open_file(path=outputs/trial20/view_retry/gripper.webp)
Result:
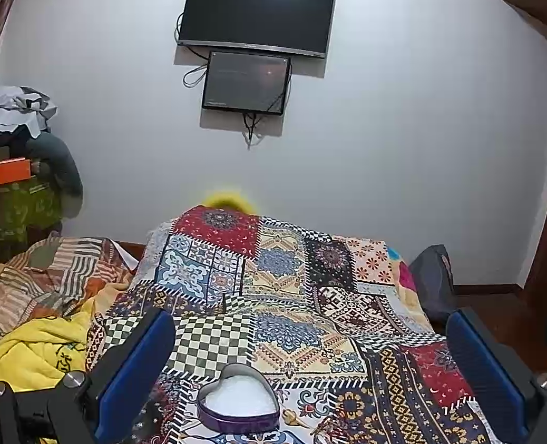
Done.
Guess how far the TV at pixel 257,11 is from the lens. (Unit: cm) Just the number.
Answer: 132
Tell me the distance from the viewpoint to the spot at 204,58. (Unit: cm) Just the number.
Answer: 145
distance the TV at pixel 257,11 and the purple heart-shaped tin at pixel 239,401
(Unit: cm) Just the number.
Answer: 156
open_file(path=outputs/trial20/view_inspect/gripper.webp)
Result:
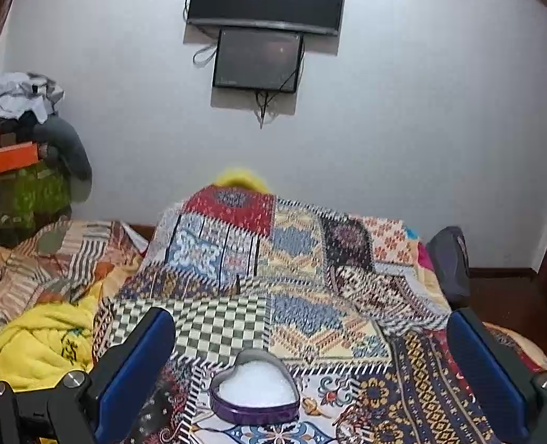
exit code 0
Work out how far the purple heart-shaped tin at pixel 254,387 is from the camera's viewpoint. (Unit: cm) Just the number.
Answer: 34
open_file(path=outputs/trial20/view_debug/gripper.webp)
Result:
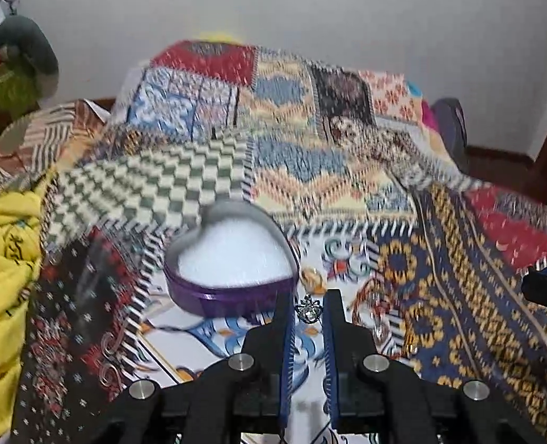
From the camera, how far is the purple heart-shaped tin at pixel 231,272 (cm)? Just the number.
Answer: 24
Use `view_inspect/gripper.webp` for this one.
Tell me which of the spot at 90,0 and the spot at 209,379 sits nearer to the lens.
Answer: spot at 209,379
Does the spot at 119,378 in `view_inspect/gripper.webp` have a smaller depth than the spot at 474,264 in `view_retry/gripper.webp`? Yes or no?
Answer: Yes.
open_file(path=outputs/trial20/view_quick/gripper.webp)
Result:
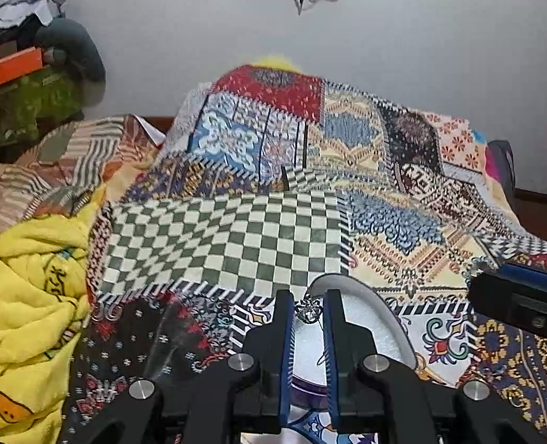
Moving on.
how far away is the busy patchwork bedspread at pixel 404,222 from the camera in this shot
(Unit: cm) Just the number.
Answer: 32
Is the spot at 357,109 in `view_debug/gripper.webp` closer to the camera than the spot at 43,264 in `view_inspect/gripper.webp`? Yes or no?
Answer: Yes.
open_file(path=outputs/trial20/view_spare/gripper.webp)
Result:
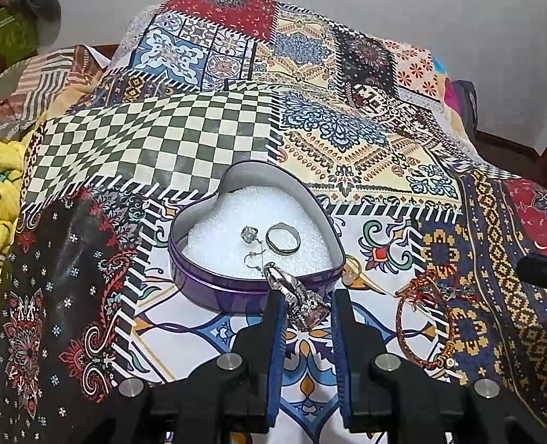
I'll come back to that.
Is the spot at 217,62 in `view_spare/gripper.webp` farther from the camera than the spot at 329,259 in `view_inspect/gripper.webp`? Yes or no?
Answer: No.
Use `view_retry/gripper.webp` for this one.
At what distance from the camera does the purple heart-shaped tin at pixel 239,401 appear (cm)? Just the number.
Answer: 36
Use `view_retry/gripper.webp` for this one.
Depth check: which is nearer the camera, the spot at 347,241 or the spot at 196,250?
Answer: spot at 196,250
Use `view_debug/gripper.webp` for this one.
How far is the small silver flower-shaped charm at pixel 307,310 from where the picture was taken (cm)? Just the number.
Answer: 24
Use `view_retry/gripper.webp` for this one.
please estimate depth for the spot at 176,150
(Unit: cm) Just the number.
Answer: 159
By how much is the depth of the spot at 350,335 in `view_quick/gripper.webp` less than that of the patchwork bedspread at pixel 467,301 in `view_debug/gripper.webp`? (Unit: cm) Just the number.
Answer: 17
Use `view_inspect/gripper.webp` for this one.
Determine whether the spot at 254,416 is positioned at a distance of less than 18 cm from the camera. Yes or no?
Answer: No.
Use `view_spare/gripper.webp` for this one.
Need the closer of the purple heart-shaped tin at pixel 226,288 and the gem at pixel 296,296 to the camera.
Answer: gem
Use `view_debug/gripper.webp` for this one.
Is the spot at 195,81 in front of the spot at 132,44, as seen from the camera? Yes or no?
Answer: Yes.
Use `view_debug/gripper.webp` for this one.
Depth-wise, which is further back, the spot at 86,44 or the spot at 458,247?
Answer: spot at 86,44
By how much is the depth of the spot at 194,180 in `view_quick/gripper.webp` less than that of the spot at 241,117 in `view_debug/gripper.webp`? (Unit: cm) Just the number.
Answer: 13
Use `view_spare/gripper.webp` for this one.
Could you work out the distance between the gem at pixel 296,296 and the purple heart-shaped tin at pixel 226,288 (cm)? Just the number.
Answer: 5
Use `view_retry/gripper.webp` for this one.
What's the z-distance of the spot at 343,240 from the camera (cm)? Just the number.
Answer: 106
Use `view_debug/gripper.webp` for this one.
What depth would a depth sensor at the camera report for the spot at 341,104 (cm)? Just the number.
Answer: 69
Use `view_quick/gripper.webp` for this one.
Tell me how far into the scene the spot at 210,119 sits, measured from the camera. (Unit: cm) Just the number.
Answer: 56
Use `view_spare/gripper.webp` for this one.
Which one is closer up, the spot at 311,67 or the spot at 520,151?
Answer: spot at 311,67
